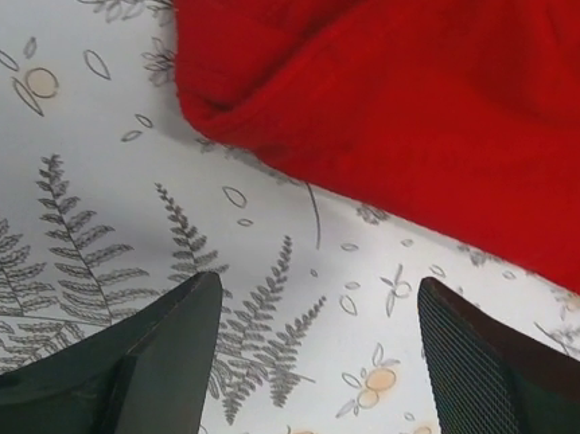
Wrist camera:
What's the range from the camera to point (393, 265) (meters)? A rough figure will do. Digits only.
0.19
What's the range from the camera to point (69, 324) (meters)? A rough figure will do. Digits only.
0.16
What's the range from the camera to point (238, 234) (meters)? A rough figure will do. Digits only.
0.17
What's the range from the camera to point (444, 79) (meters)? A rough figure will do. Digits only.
0.16
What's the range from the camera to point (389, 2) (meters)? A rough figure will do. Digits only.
0.14
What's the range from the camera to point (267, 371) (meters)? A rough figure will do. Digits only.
0.19
